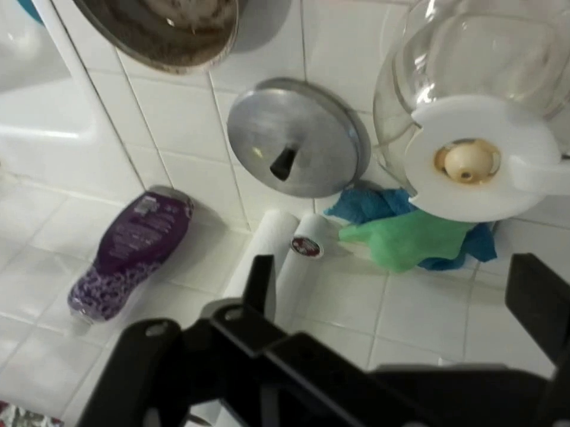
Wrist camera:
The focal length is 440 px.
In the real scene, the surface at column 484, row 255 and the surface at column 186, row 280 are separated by 409 millimeters, point to point.
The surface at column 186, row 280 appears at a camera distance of 647 millimeters.
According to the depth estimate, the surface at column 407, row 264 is 510 millimeters from the camera.
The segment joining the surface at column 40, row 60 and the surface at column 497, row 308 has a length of 859 millimeters.
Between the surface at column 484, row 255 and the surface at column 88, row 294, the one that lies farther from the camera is the surface at column 88, row 294.
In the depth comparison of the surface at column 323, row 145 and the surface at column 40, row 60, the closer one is the surface at column 323, row 145.
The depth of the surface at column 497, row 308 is 556 millimeters.
